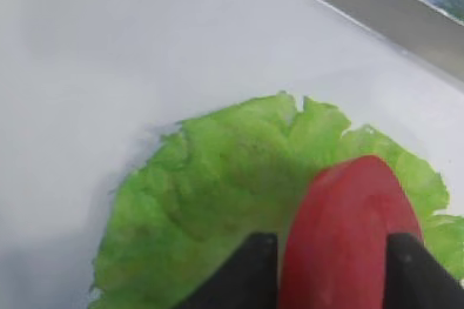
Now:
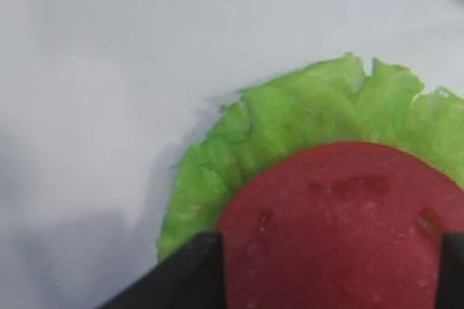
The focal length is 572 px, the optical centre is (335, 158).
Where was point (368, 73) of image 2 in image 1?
[299, 109]
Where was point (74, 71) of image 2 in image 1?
[22, 97]
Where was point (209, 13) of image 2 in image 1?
[156, 48]
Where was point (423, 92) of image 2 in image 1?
[350, 128]
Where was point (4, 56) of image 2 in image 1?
out of view
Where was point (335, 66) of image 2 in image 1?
[270, 102]
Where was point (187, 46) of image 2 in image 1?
[133, 78]
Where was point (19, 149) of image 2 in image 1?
out of view
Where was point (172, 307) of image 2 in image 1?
on the gripper
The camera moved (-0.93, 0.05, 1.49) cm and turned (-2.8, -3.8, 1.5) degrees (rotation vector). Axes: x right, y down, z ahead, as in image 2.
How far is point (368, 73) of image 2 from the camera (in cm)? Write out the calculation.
Match in image 1: (299, 109)
Lens distortion: small
Corrected for the turn = (299, 109) rotated by (2.8, 3.8, -1.5) degrees = (335, 81)
Parallax in x = 335 - 368 = -33 px
Pixels from centre = 335 - 335 = 0 px
Depth = (focal length * move right - pixels from centre * move ahead) / parallax = (572 * (-0.93) - 0 * 1.49) / (-33) = (-531.96 - 0) / (-33) = -531.96 / (-33) = 16.1 cm
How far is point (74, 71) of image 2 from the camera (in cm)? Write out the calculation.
Match in image 1: (22, 97)
Lens distortion: small
Corrected for the turn = (22, 97) rotated by (2.8, 3.8, -1.5) degrees = (66, 79)
Parallax in x = 66 - 74 = -8 px, too small to triangulate
Estimated depth ~ 18.4 cm
